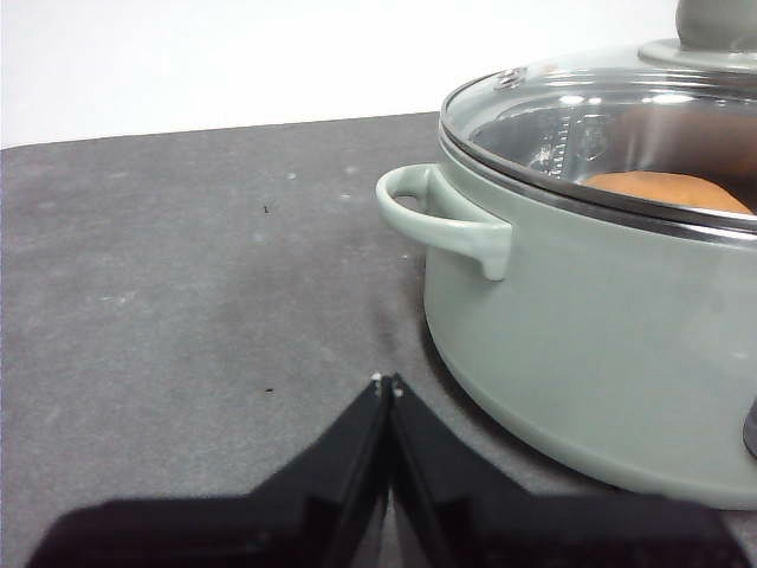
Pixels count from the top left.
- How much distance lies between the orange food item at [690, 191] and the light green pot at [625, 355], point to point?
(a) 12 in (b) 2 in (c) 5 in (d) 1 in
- c
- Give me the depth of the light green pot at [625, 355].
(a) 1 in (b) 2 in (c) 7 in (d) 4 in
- c
